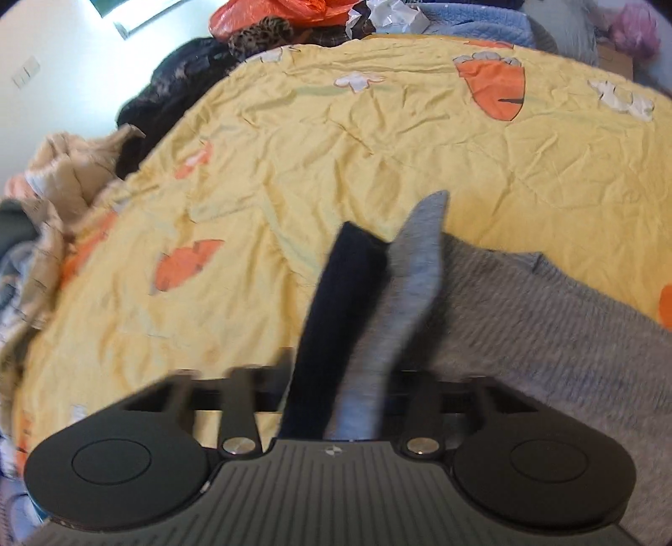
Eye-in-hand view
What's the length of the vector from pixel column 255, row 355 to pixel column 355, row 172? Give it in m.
Just about 0.168 m.

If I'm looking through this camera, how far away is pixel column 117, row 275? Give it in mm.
Around 309 mm.

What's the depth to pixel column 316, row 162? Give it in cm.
It's about 27.6 cm away.

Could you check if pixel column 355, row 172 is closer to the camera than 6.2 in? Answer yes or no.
No.

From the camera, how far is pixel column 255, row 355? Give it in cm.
20.1 cm, roughly.

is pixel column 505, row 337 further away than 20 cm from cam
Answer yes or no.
No.

